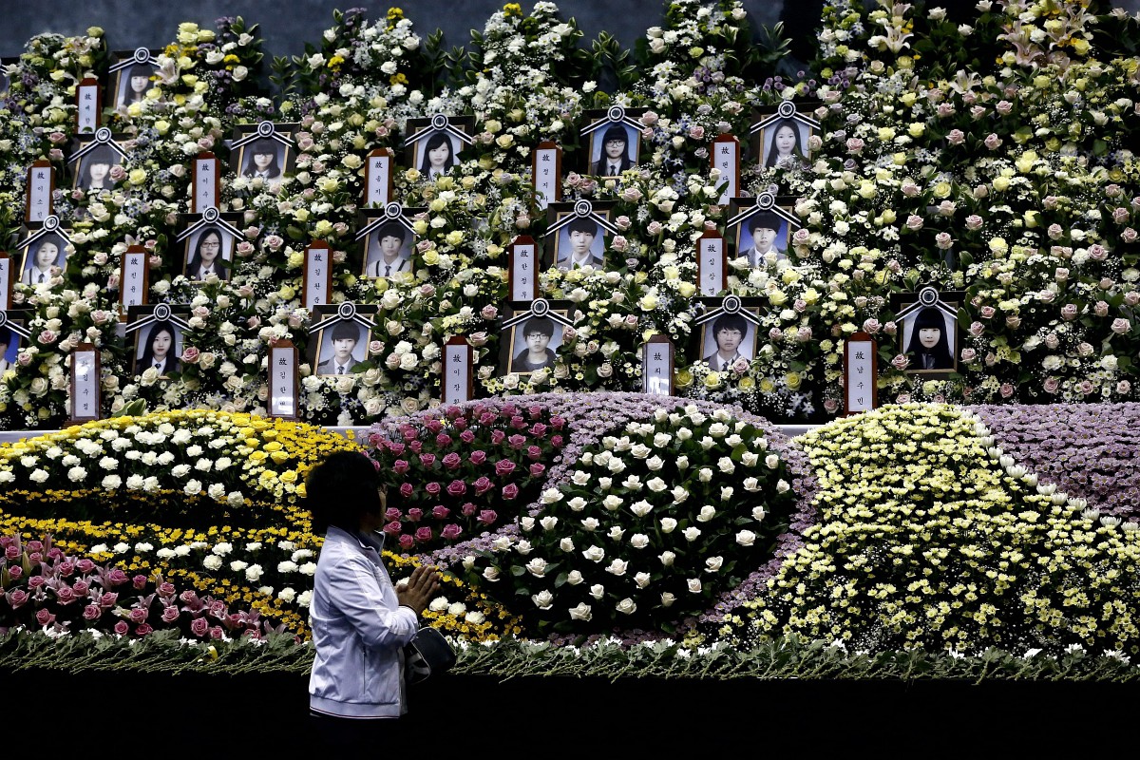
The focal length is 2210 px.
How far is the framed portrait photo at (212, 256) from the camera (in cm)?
1276.6
